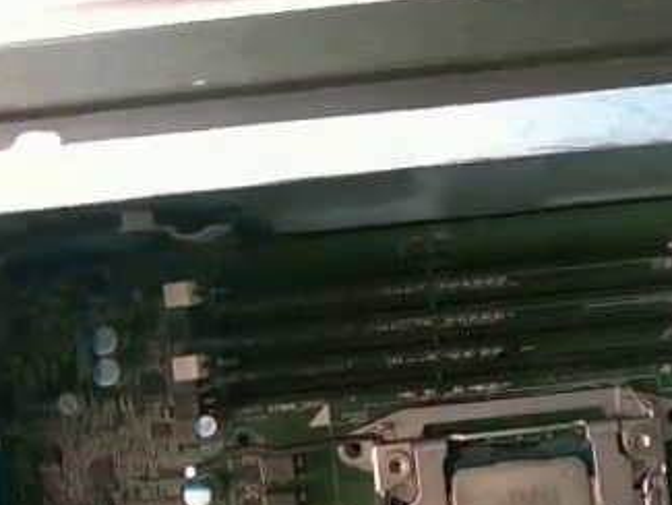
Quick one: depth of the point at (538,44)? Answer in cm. About 8.8 cm.
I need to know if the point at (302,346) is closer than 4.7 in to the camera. No
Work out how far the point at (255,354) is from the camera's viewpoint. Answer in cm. 24.2 cm or so.
